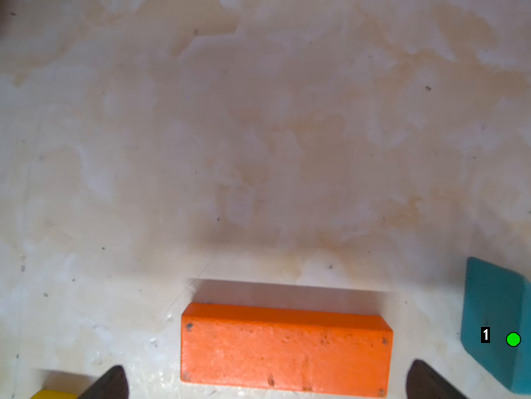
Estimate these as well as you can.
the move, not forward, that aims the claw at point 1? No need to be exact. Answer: 9cm to the right, 0cm up
